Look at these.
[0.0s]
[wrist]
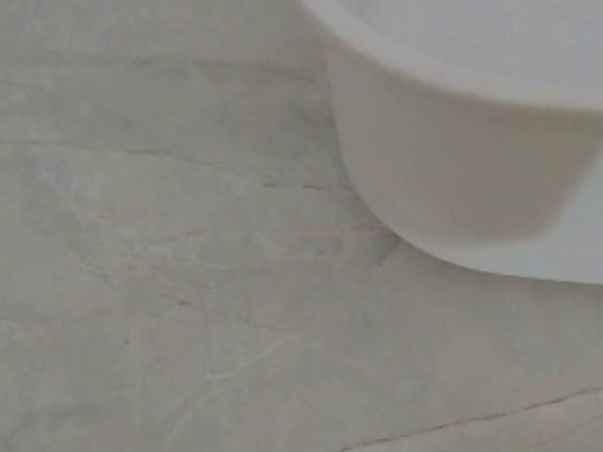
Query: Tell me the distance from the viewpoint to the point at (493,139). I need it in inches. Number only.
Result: 6
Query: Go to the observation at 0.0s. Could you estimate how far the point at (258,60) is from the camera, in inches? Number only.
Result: 9
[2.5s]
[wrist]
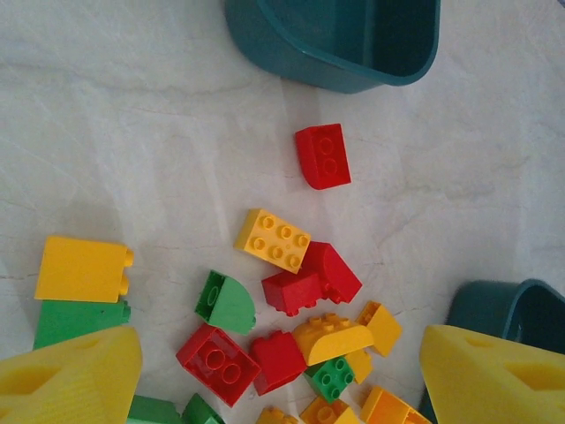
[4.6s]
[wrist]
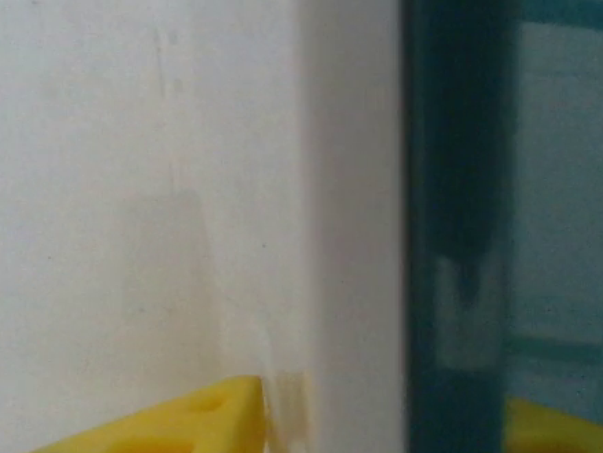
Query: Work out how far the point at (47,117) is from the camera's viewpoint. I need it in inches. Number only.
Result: 3
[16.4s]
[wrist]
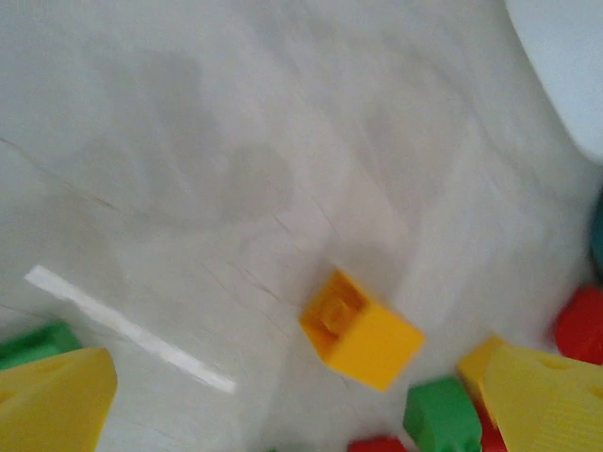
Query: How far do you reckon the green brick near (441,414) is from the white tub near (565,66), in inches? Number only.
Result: 7
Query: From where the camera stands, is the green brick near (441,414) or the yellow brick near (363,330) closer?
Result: yellow brick
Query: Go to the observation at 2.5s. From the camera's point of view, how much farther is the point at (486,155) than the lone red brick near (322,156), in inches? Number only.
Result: 6
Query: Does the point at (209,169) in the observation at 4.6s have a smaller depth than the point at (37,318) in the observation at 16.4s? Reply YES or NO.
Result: YES
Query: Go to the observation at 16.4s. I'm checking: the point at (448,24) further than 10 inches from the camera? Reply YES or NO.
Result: NO
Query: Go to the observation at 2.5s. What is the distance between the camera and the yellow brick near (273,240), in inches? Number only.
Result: 10
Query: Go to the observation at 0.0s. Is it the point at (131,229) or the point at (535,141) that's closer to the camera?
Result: point at (535,141)
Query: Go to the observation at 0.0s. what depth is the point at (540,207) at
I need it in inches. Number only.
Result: 6
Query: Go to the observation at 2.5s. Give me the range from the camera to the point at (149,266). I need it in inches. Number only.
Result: 9
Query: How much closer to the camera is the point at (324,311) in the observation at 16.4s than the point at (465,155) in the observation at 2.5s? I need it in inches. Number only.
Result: 9
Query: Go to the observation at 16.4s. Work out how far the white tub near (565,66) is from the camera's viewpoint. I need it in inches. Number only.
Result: 6
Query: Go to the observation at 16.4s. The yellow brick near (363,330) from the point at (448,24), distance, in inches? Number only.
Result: 5
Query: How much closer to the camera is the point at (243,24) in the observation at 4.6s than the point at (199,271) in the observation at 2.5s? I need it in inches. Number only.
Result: 6
